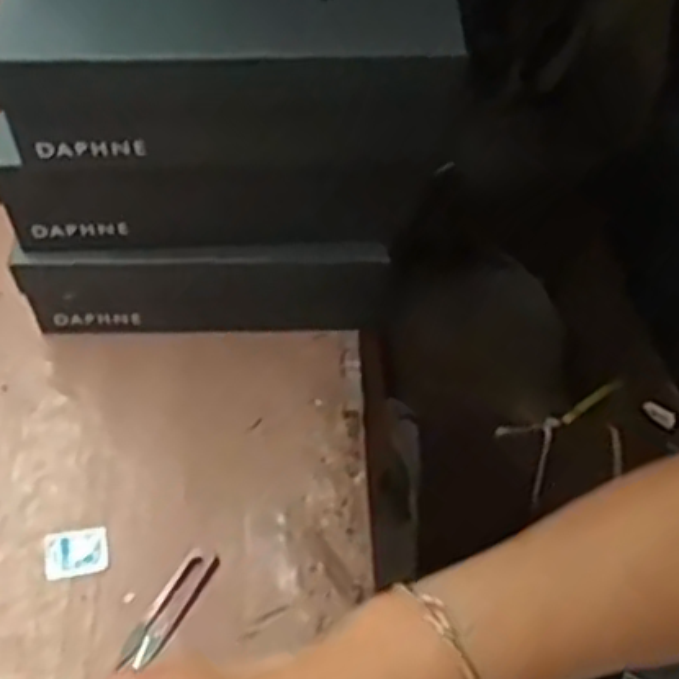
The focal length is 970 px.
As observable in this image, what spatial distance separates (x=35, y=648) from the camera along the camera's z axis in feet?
2.217

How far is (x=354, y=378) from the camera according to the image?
2.612 ft

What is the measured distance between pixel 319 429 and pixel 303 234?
156 millimetres

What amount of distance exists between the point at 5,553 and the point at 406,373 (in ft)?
1.767

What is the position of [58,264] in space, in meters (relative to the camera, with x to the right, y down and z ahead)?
(-0.221, -0.059, 0.754)

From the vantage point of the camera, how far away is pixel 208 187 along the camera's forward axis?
2.322 ft

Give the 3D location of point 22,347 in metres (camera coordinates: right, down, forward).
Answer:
(-0.271, 0.007, 0.821)

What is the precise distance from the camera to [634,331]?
4.029 ft

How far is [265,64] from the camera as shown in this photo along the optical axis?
60.5 centimetres

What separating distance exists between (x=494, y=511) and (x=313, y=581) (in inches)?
21.22

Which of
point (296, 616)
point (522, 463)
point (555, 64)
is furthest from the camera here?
point (522, 463)

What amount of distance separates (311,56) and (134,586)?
391 millimetres

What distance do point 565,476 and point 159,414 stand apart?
0.547 metres

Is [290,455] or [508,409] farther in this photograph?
[508,409]

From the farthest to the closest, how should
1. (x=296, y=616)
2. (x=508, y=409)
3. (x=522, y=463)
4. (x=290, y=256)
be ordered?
(x=508, y=409), (x=522, y=463), (x=290, y=256), (x=296, y=616)

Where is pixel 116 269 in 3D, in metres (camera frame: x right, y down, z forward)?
(-0.177, -0.056, 0.767)

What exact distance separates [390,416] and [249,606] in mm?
313

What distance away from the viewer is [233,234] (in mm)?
744

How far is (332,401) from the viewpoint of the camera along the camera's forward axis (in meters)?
0.787

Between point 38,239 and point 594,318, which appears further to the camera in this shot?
point 594,318

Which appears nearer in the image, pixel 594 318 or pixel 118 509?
pixel 118 509

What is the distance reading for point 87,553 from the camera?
0.713 m

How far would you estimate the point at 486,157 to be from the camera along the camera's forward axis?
1.197 meters
